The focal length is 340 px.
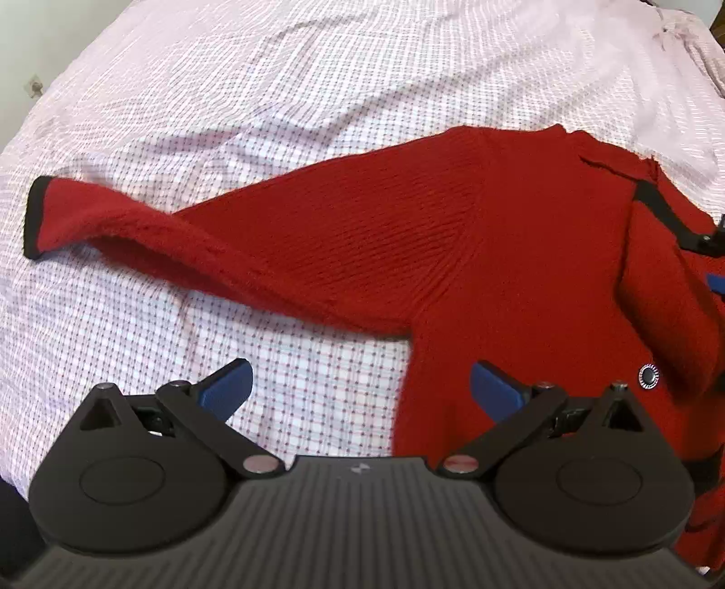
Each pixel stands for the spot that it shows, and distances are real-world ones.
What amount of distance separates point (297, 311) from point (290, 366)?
0.128 ft

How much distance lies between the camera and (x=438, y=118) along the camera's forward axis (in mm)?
281

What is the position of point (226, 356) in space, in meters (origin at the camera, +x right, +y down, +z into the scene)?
(-0.095, 0.048, 0.215)

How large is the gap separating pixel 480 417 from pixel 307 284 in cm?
14.6

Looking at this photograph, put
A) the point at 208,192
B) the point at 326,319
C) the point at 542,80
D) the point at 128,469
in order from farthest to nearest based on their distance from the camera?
1. the point at 542,80
2. the point at 208,192
3. the point at 326,319
4. the point at 128,469

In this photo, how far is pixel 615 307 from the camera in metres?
0.226

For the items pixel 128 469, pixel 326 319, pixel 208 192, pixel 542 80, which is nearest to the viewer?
pixel 128 469

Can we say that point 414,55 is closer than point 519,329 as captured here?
No

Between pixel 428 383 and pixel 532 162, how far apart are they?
21.4cm

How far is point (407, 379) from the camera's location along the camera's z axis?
207 millimetres

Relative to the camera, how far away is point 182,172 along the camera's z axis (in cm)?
25.0

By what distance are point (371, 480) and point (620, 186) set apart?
36.0 cm

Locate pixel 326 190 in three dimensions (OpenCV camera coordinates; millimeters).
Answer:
(-29, -73, 246)

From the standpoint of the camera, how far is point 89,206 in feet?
0.622

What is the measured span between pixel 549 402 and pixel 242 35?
18.91 inches

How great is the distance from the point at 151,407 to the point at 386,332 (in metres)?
0.156

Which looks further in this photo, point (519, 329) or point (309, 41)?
point (309, 41)

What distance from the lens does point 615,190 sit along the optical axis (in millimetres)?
260

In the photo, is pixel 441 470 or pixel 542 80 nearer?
pixel 441 470

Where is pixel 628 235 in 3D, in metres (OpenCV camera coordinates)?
(0.249, -0.049, 0.245)

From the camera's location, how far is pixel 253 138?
0.853 feet

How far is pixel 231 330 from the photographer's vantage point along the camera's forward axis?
0.220 metres

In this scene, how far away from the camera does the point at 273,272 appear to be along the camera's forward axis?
0.651ft
